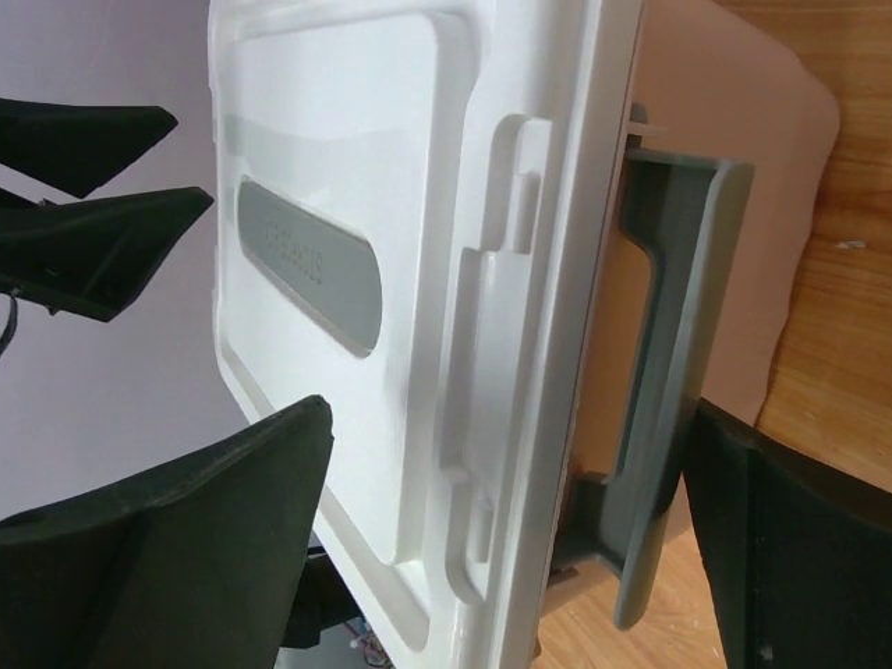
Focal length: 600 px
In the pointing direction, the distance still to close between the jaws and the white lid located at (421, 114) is five centimetres.
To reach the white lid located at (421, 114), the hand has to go left.
